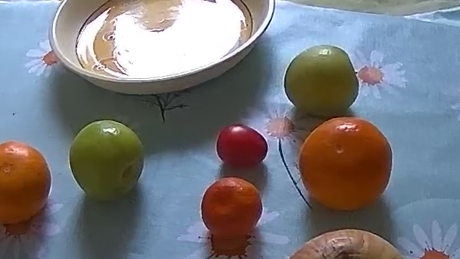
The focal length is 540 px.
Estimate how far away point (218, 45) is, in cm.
45.8
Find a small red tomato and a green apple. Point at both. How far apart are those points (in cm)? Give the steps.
Small red tomato: pixel (243, 147), depth ≈ 37.3 cm
Green apple: pixel (106, 157), depth ≈ 33.5 cm
Offset in the image plane ≈ 8.7 cm
Depth offset = 37.3 - 33.5 = 3.8 cm
Total distance = sqrt(offset in the image plane^2 + depth offset^2) = sqrt(8.7^2 + 3.8^2) = 9.5 cm
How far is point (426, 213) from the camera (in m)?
0.37
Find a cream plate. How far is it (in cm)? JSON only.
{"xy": [158, 22], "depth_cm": 47.8}
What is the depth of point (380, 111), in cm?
42.5
